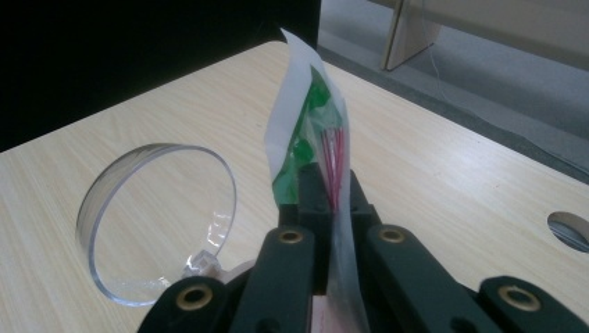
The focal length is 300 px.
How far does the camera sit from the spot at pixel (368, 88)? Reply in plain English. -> Seen from the camera, the spot at pixel (368, 88) lies at a depth of 486 mm.
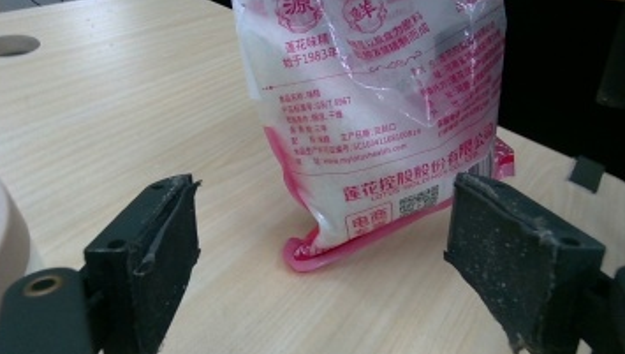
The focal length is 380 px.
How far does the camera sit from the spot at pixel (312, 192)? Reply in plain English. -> Seen from the camera, the spot at pixel (312, 192) lies at a depth of 197 mm.
